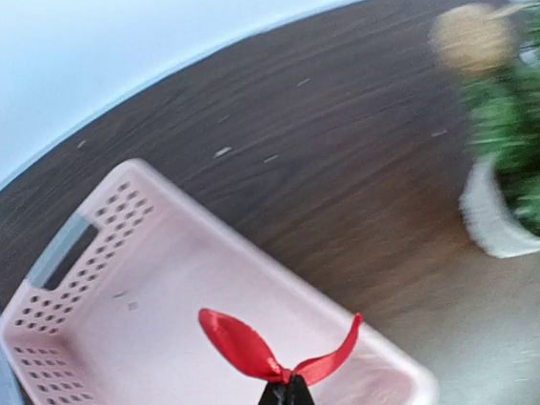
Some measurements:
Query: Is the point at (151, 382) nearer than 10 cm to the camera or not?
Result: No.
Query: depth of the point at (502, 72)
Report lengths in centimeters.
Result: Approx. 16.3 cm.
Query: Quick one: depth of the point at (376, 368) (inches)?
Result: Approx. 8.5 in.
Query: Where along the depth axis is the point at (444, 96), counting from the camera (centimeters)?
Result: Approx. 36.3 cm.
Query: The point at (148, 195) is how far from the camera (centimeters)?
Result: Approx. 29.1 cm.
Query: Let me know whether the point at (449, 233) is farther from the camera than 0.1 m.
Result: Yes.
